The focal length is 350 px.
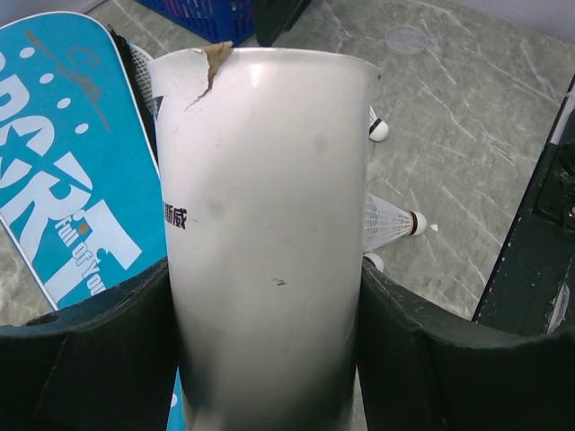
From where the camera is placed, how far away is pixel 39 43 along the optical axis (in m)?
0.498

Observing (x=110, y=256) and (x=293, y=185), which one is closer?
(x=293, y=185)

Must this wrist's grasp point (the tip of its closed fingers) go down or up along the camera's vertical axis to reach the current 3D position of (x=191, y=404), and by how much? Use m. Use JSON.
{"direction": "down", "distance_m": 0.040}

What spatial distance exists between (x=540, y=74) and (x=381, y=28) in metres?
0.247

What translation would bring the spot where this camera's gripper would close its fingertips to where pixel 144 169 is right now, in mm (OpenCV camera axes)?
(-141, -68, 213)

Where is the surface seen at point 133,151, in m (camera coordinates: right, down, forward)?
(-0.165, -0.072, 0.377)

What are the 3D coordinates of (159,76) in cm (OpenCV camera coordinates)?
(-3.1, -3.4, 8.5)

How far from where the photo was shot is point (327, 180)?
8.6cm

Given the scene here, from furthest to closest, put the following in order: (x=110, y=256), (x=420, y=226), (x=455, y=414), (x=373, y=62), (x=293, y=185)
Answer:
(x=373, y=62) → (x=420, y=226) → (x=110, y=256) → (x=293, y=185) → (x=455, y=414)

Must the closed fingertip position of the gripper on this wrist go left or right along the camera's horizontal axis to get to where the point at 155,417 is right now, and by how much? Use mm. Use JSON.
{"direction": "left", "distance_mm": 33}

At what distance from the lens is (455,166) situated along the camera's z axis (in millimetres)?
436

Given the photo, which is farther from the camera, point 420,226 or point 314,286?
point 420,226

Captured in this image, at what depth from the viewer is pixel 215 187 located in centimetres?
8.3

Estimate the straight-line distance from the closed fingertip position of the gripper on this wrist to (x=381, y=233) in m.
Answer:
0.253

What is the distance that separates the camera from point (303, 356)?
94 mm

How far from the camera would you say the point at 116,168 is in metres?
0.372

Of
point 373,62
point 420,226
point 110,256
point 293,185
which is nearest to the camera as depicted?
point 293,185

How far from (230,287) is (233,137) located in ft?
0.120

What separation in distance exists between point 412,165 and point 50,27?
0.553m

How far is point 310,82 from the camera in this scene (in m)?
0.078

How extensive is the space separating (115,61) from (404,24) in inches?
17.56

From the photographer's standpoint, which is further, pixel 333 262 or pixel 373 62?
pixel 373 62

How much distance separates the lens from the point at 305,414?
10.0cm

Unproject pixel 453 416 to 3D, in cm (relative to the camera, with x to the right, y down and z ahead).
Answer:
(2.9, 3.5, 6.1)

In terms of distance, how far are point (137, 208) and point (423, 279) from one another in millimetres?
300

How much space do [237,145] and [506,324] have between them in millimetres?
372

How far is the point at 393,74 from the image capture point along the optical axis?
512mm
